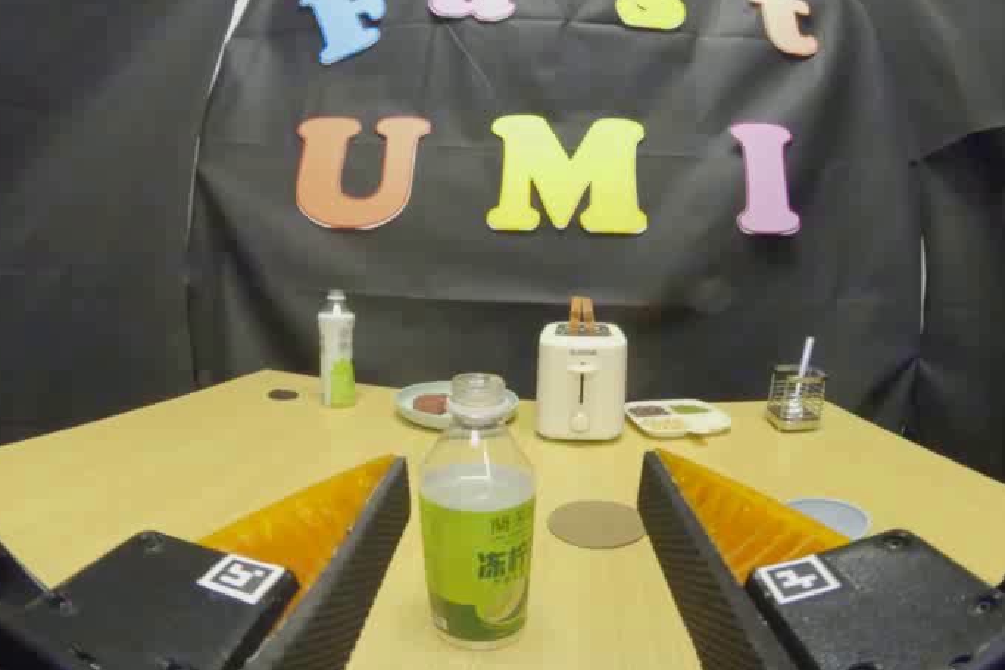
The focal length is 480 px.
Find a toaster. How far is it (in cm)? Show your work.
Position in the image: (580, 380)
Endpoints: (536, 371), (627, 371)
Span in the image = 627 - 536 = 91 px
Real span: about 12.1 cm
Distance = focal length * real span / span in the image = 480 * 12.1 / 91 = 63.8 cm
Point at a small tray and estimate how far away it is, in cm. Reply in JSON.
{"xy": [677, 417], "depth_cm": 66.3}
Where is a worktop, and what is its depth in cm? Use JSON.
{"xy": [167, 470], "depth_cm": 34.3}
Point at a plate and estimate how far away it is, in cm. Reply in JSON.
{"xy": [411, 413], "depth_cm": 64.4}
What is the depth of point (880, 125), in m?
0.91
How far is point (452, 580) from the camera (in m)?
0.18
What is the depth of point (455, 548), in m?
0.18
